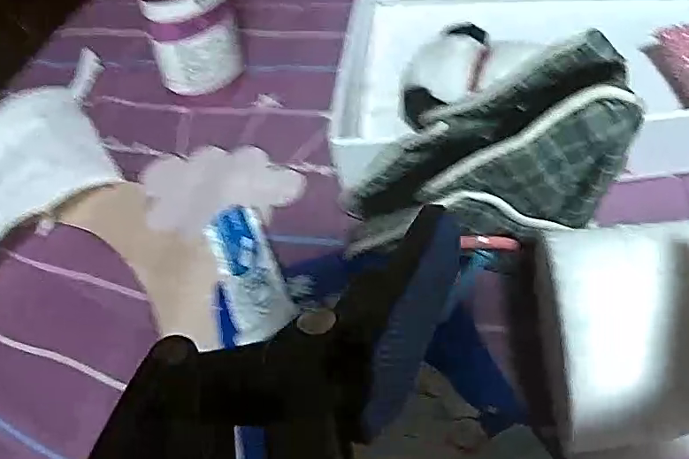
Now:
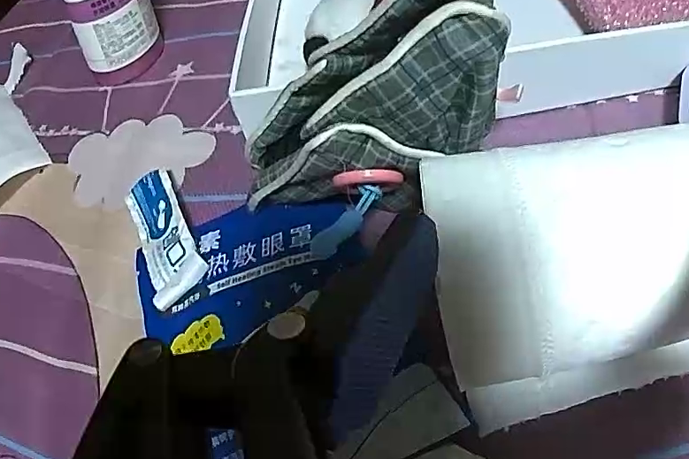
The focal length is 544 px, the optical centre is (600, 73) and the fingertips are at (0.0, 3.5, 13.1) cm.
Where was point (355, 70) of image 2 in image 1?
[478, 136]
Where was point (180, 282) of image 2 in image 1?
[265, 324]
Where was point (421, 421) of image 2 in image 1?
out of view
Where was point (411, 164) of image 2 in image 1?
[529, 234]
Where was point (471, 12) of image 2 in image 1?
[614, 97]
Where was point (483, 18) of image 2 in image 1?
[625, 103]
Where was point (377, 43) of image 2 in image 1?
[501, 111]
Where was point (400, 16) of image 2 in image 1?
[529, 89]
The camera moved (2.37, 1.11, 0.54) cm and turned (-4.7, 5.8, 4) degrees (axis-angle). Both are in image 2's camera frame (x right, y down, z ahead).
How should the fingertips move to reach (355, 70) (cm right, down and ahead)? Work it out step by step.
Match in image 1: (478, 136)
Lens distortion: too large to triangulate
Depth: about 16.9 cm
Right of the camera: about -8.2 cm
Down from the camera: about -0.1 cm
Offset = (right, down, depth) - fingertips = (-8.2, -0.1, 16.9) - (0.0, 3.5, 13.1) = (-8.2, -3.6, 3.8) cm
Is that point where the fingertips would close? no
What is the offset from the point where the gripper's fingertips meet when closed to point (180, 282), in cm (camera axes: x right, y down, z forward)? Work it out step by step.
Match in image 1: (265, 324)
Lens distortion: too large to triangulate
Depth: about 14.1 cm
Right of the camera: about -15.1 cm
Down from the camera: about 7.5 cm
Offset = (right, down, depth) - fingertips = (-15.1, 7.5, 14.1) - (0.0, 3.5, 13.1) = (-15.1, 4.0, 1.0) cm
Is that point where the fingertips would close? no
